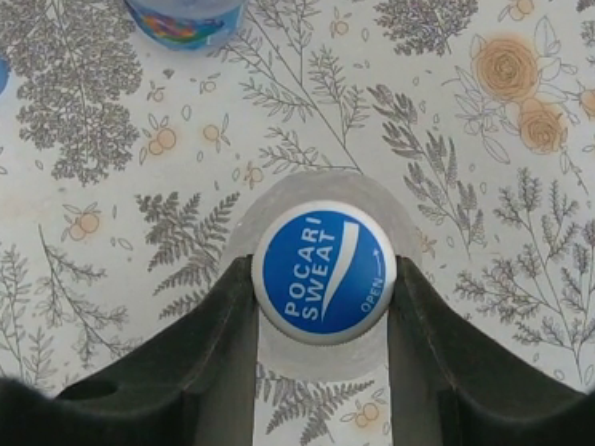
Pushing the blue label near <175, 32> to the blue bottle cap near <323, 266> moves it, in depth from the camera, closer
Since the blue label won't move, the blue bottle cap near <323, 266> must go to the left in the image to meet it.
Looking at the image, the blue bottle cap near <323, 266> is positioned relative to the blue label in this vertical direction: down.
